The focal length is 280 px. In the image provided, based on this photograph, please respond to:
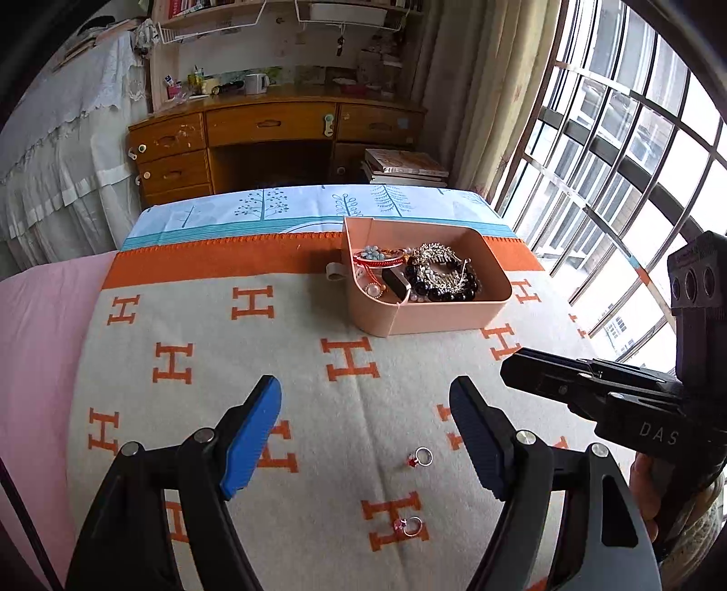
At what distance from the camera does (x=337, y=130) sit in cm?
89.7

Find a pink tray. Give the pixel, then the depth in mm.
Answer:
(436, 314), 260 mm

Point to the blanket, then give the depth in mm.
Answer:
(205,346), 241 mm

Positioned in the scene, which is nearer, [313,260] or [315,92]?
[313,260]

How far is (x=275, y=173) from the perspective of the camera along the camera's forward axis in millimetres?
1223

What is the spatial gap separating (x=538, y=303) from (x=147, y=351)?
19.14 inches

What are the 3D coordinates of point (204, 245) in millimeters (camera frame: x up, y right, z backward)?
(84, -211, -325)

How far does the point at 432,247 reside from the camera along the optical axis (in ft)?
1.09

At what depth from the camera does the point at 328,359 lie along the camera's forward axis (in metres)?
0.25

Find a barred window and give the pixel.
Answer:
(614, 137)

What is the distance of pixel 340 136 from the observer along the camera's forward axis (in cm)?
91.8

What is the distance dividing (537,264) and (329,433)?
40.8 cm

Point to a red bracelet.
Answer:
(377, 257)

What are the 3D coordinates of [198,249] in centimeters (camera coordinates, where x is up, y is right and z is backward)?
(7.8, -21.6, -32.0)

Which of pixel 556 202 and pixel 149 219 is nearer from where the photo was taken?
pixel 149 219

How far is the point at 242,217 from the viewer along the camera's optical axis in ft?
1.23

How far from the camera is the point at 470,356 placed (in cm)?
27.3

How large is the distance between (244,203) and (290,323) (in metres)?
0.25

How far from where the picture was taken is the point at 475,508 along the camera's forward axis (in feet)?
0.58

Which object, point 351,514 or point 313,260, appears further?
point 313,260

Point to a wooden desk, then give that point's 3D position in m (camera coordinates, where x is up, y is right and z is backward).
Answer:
[273,132], at (0.653, -0.329, -0.852)

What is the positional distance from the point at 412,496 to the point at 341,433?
0.259 feet
